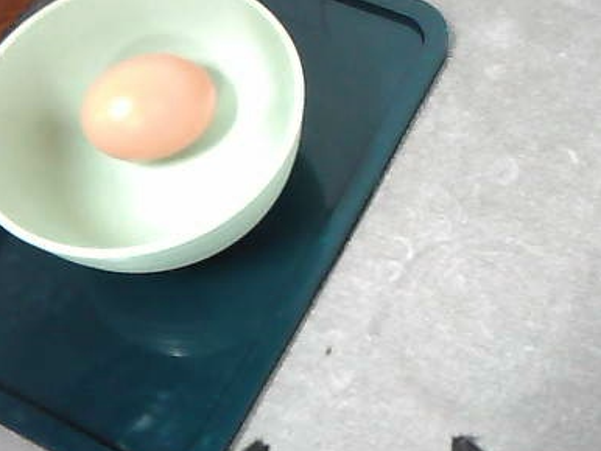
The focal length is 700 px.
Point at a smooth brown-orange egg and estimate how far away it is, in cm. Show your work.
Location: (150, 106)
Edge pixels: (81, 107), (215, 107)
Size in pixels = 215 − 81 = 134 px
Real size ≈ 5.8 cm
Depth = focal length × real size / size in pixels = 700 × 5.8 / 134 = 30.3 cm
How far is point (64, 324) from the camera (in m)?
0.305
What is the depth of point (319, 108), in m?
0.341
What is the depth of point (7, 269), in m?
0.316
